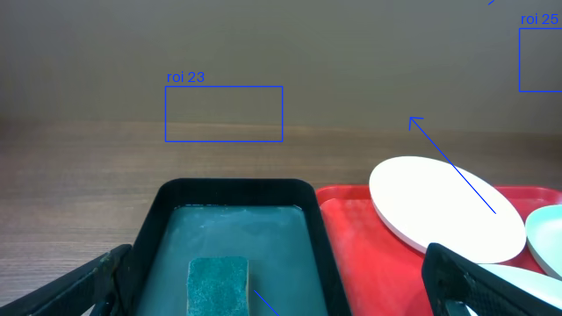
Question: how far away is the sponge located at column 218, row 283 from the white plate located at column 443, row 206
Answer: about 31.7 cm

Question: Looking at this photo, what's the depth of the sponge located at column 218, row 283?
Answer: about 24.4 cm

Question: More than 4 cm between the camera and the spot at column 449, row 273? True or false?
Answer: true

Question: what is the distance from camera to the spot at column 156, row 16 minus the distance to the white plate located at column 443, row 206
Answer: about 11.4 cm

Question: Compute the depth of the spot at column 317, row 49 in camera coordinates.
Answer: about 55.1 cm

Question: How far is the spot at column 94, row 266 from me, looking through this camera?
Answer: about 7.6 cm

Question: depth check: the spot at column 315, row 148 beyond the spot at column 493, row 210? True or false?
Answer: true

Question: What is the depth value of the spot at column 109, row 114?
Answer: about 58.9 cm

